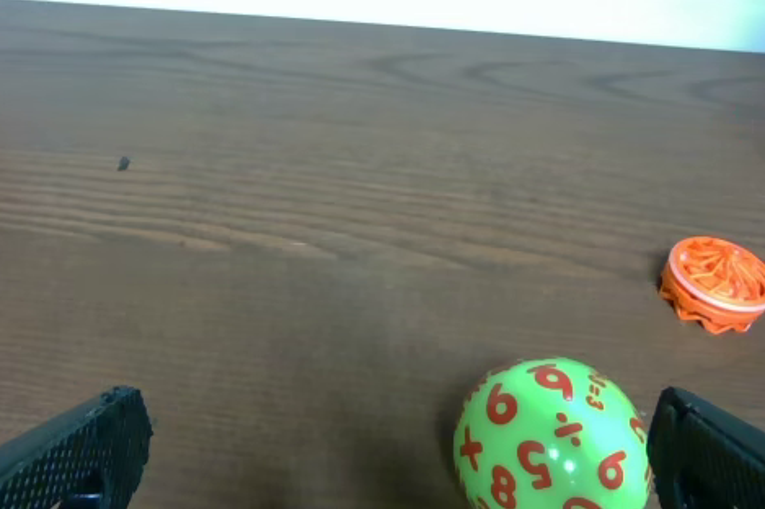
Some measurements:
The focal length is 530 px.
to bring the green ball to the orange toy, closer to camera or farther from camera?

farther

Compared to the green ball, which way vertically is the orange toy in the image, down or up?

up

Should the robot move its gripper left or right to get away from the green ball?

left

